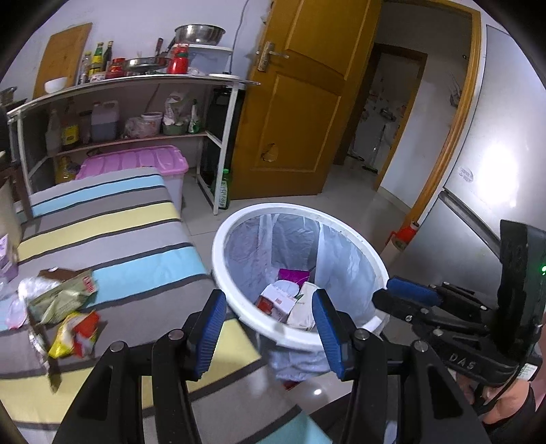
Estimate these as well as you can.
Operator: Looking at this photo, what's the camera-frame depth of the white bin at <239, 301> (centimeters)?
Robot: Close to 19 centimeters.
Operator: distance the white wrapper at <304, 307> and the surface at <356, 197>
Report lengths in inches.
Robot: That's roughly 75 inches.
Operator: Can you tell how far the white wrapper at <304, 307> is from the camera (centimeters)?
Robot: About 32 centimeters.
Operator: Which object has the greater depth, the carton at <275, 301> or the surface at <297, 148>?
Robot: The surface at <297, 148>, by depth.
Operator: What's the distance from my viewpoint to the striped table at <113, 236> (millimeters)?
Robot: I'd say 208 millimeters.
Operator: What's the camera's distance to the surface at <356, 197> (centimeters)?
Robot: I'd estimate 196 centimeters.
